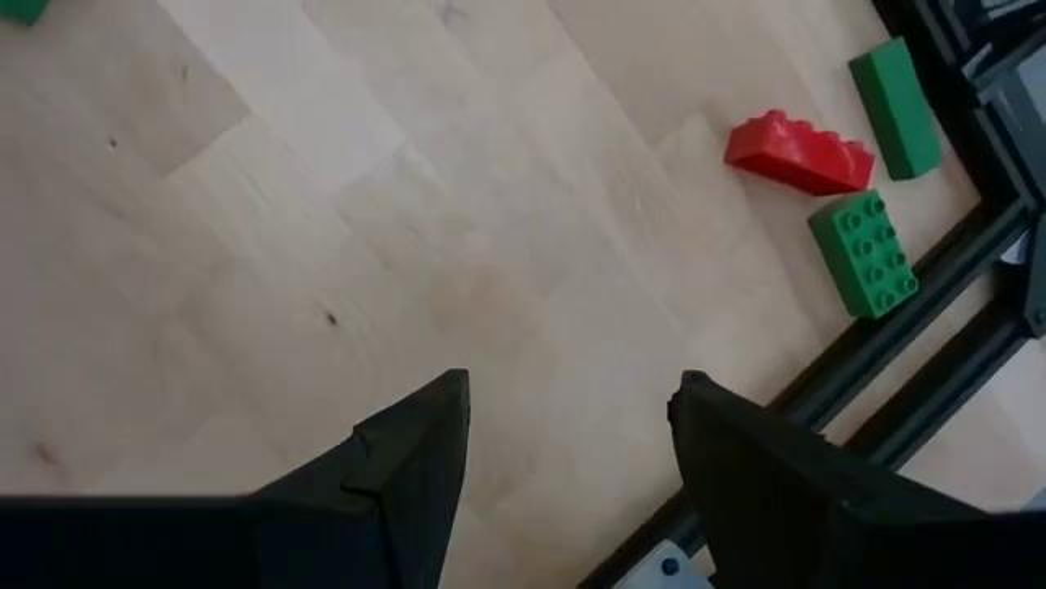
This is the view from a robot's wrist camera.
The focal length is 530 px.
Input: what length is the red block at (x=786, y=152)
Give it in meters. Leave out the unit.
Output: 0.071
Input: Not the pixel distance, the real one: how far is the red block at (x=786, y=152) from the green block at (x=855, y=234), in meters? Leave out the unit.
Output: 0.066
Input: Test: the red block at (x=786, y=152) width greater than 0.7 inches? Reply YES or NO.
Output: YES
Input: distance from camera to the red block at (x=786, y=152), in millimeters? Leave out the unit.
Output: 255
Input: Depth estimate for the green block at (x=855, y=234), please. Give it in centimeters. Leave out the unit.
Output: 28.0
